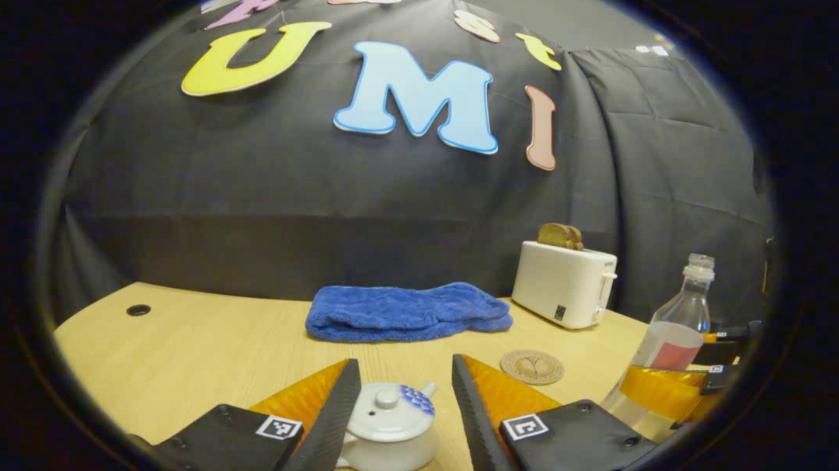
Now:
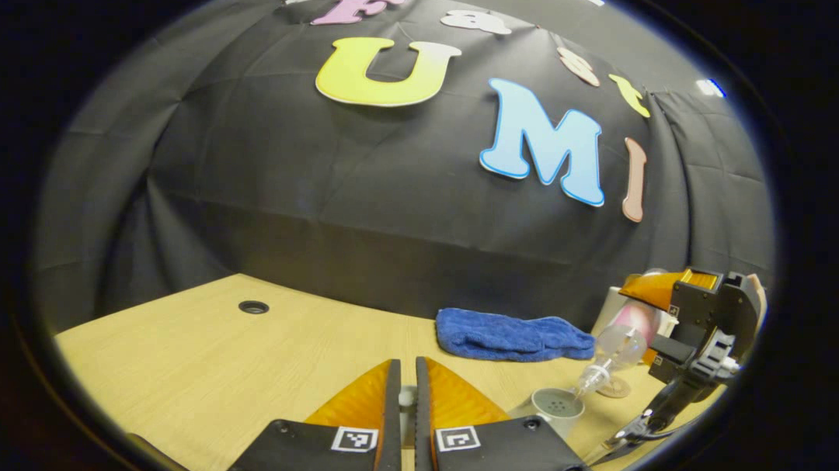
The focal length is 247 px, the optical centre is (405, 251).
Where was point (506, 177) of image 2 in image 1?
[368, 134]
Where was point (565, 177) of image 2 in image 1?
[443, 126]
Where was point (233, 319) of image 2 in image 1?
[120, 323]
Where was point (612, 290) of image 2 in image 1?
[526, 245]
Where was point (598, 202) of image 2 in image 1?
[490, 149]
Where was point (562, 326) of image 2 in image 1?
[468, 292]
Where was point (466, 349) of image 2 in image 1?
[332, 332]
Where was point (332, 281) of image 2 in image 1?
[207, 275]
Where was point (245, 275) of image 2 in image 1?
[141, 283]
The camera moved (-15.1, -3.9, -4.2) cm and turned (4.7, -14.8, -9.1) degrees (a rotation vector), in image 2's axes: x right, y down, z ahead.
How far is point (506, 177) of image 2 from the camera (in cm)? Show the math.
Same point in image 1: (368, 134)
Lens distortion: too large to triangulate
Estimated depth ≈ 52.5 cm
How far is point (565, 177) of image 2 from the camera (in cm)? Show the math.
Same point in image 1: (443, 126)
Lens distortion: too large to triangulate
Estimated depth ≈ 51.8 cm
